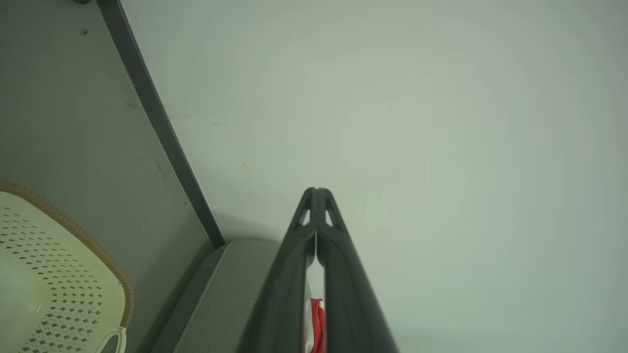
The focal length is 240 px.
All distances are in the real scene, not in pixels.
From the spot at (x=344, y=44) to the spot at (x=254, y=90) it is 21.4 cm.
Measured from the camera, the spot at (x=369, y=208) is 67.8 cm away.
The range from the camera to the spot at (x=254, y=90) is 52.1 cm.
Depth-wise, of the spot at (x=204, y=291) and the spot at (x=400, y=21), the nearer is the spot at (x=400, y=21).
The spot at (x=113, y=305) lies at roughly 35.6 cm from the camera.
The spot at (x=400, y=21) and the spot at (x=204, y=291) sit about 78.3 cm from each other.
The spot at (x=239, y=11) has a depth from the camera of 43.7 cm.
